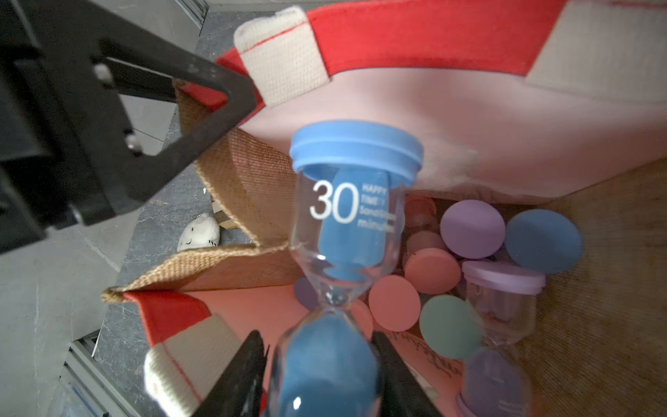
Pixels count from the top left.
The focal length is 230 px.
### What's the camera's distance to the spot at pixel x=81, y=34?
71 millimeters

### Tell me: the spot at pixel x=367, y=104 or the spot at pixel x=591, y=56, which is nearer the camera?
the spot at pixel x=591, y=56

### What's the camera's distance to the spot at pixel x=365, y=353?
73 millimeters

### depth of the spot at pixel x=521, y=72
78 millimeters

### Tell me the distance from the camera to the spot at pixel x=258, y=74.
107 millimeters

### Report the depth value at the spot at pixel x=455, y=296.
189 millimeters

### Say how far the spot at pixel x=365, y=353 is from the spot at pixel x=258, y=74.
114 millimeters

